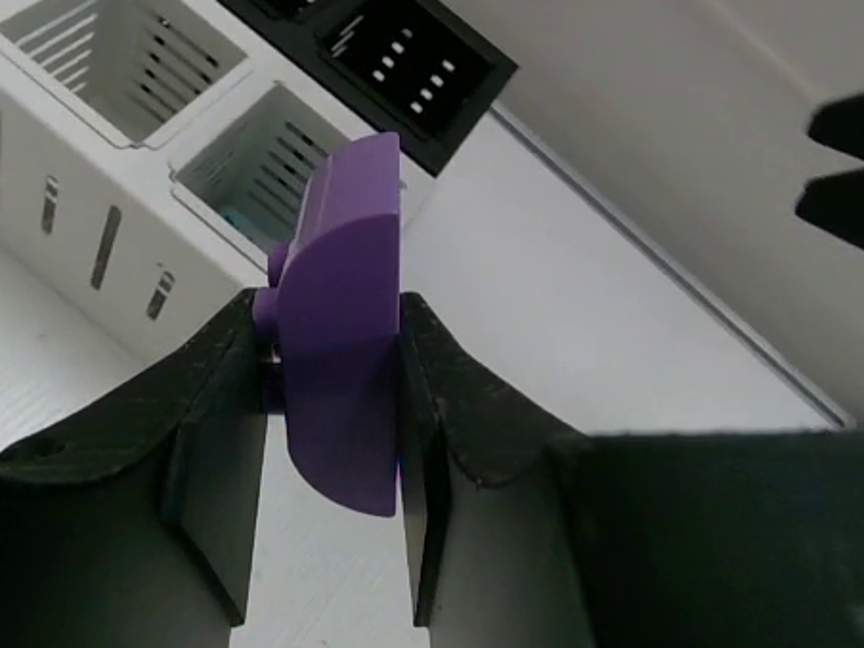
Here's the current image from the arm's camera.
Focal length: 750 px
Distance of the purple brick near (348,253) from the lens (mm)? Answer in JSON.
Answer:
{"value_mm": 111}
